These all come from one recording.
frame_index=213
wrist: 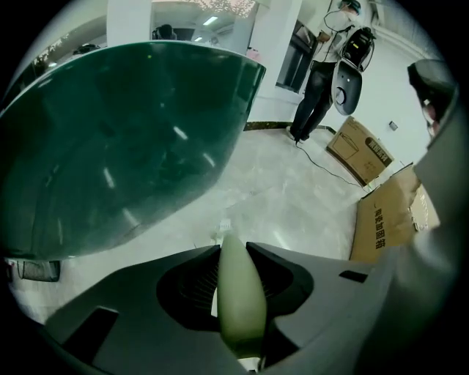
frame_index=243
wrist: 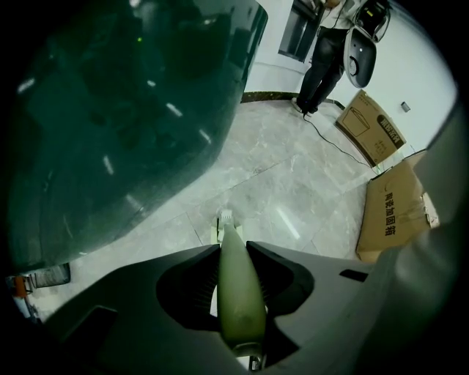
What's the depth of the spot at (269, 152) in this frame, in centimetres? 59.2 centimeters
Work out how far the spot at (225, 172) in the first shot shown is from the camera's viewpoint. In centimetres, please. 65.1 centimeters
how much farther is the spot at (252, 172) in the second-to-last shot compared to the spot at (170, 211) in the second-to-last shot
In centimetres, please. 25.0 centimeters
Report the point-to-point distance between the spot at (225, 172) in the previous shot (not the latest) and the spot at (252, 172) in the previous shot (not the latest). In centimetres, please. 16.3 centimeters
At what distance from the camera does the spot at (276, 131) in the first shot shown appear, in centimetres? 110.5 centimeters
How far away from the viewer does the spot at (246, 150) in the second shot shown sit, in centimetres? 57.7 centimeters
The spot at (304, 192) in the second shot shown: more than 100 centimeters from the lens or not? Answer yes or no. no
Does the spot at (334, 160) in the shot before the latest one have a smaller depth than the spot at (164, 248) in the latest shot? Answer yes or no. no
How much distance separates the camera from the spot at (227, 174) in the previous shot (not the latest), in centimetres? 64.5 centimeters
